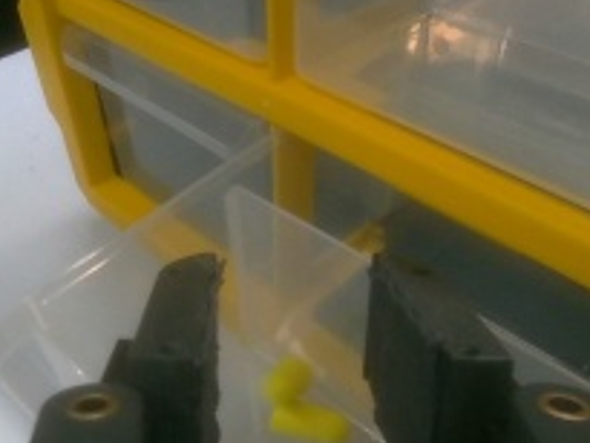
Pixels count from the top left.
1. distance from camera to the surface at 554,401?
7.5 cm.
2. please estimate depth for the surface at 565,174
14.0 cm.
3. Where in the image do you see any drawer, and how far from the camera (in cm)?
105,274, 15.3 cm
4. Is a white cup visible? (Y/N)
N.
